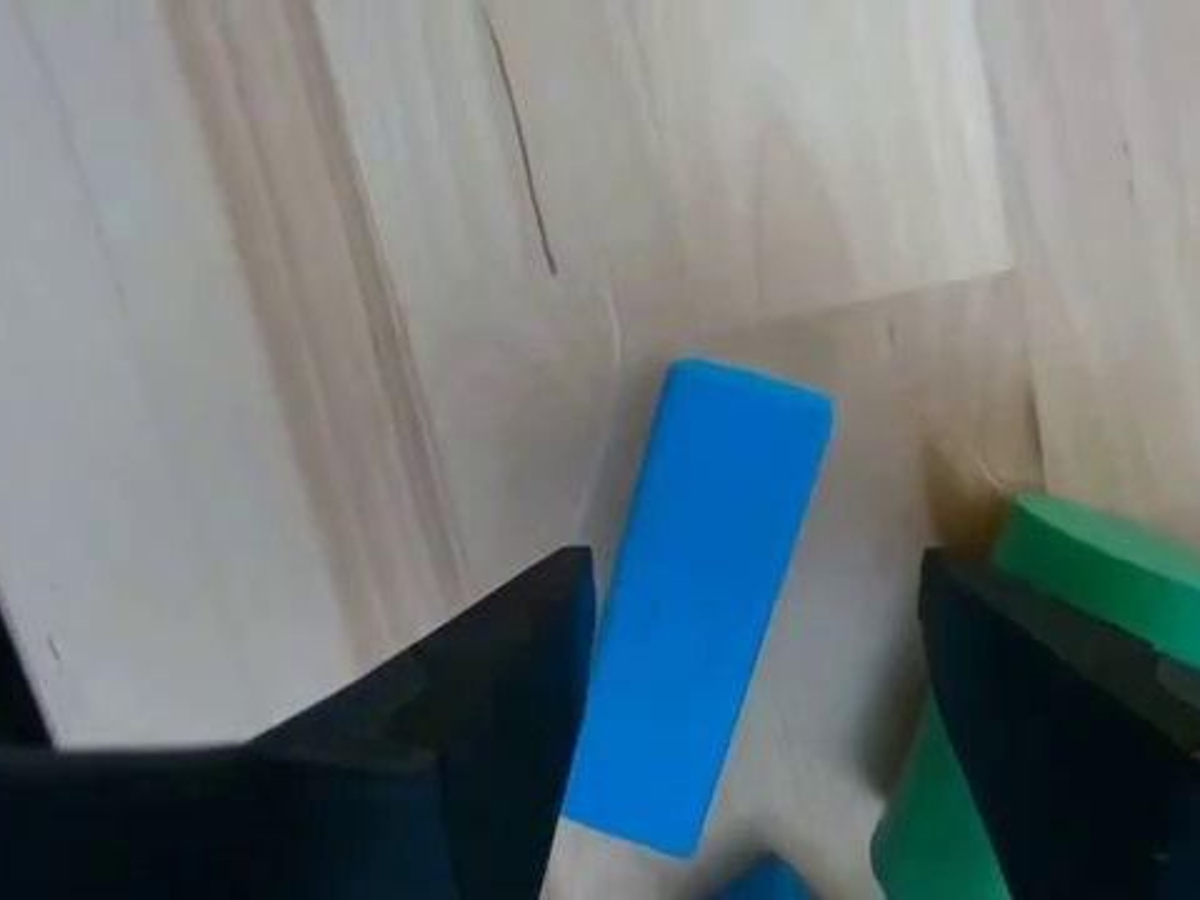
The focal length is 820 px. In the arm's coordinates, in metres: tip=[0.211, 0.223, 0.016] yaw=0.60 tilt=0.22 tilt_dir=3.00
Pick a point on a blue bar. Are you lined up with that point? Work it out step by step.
Blue bar: pixel (708, 601)
Spot straight below the gripper: (775, 568)
Offset right in the picture: about -0.010 m
Offset up in the picture: about -0.005 m
Picture right, in the arm's axes = (cos(yaw), sin(yaw)) = (cos(0.60), sin(0.60)) = (0.825, 0.565)
Picture up, in the arm's axes = (-sin(yaw), cos(yaw)) = (-0.565, 0.825)
Move = offset right * picture right + offset up * picture up = -0.010 * (0.825, 0.565) + (-0.005) * (-0.565, 0.825) = (-0.005, -0.010) m
Goal = tip + move = (0.211, 0.223) + (-0.005, -0.010) = (0.206, 0.213) m
Length of the move = sqrt((-0.005)^2 + (-0.010)^2) = 0.011 m
Lined up (within 0.02 m)? 0.011 < 0.02, so yes
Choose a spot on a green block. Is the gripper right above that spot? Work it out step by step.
Green block: pixel (1118, 588)
Spot straight below the gripper: (775, 568)
Offset right in the picture: about 0.043 m
Offset up in the picture: about 0.002 m
Picture right, in the arm's axes = (cos(yaw), sin(yaw)) = (cos(0.60), sin(0.60)) = (0.825, 0.565)
Picture up, in the arm's axes = (-sin(yaw), cos(yaw)) = (-0.565, 0.825)
Move = offset right * picture right + offset up * picture up = 0.043 * (0.825, 0.565) + 0.002 * (-0.565, 0.825) = (0.034, 0.026) m
Goal = tip + move = (0.211, 0.223) + (0.034, 0.026) = (0.245, 0.249) m
Length of the move = sqrt(0.034^2 + 0.026^2) = 0.043 m
Lined up (within 0.02 m)? 0.043 >= 0.02, so no
